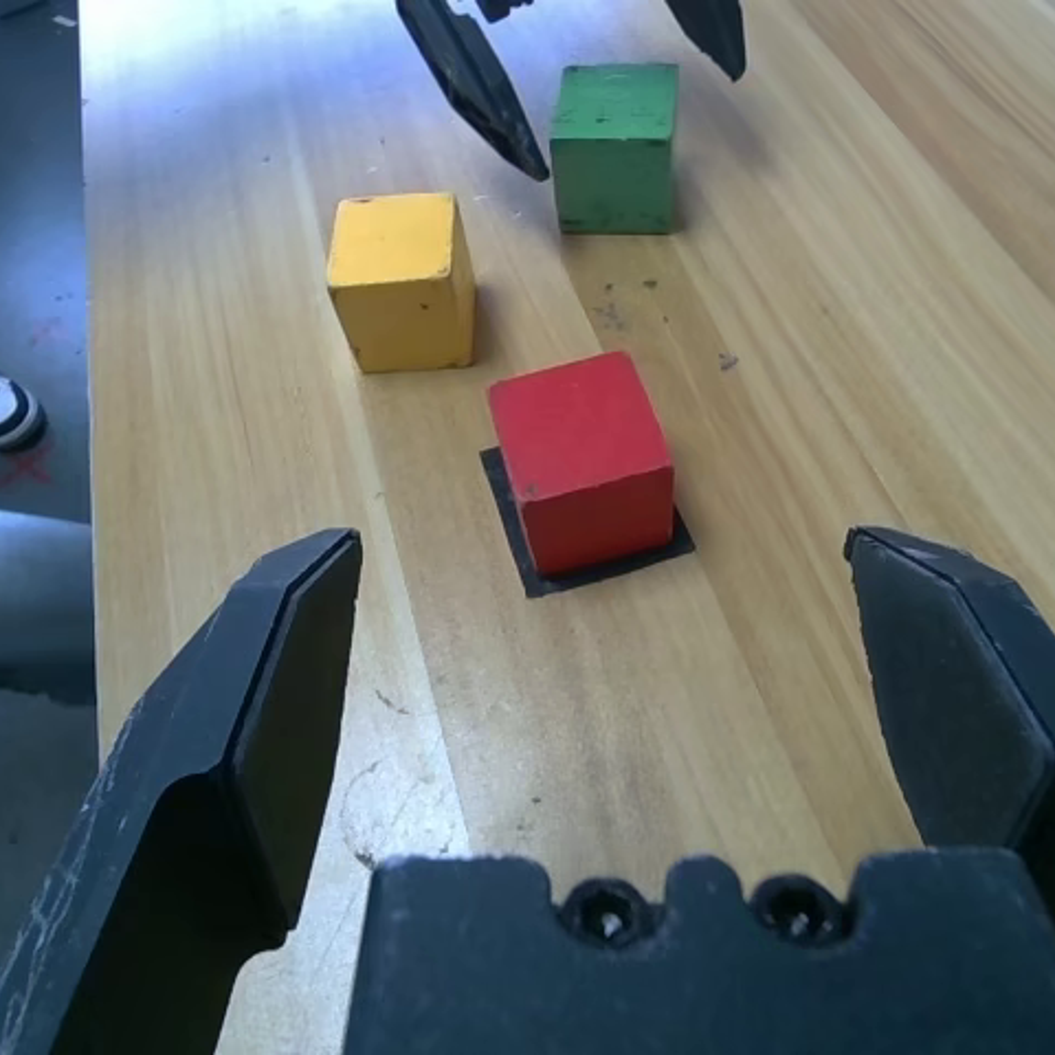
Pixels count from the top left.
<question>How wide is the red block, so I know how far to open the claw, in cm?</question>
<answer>4.1</answer>
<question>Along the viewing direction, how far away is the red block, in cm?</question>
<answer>22.2</answer>
